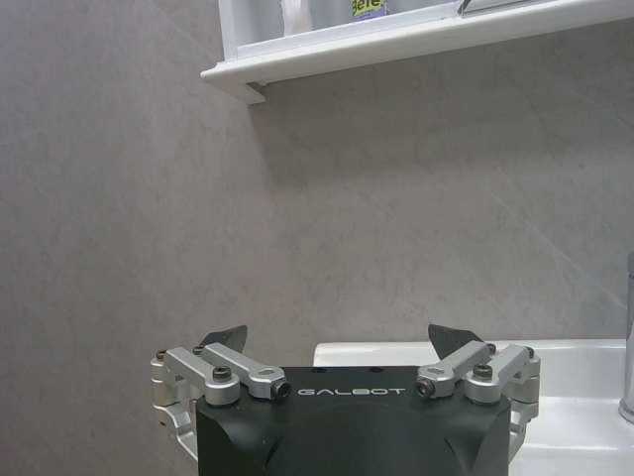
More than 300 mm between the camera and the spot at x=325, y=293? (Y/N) Y
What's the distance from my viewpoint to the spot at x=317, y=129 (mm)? 563 mm
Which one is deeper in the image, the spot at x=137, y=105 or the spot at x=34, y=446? the spot at x=34, y=446
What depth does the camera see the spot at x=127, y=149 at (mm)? 645 mm
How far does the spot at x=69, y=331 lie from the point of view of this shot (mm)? 721 mm
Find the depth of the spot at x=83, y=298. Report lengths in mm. 704 mm
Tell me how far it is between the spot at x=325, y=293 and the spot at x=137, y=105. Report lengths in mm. 430 mm
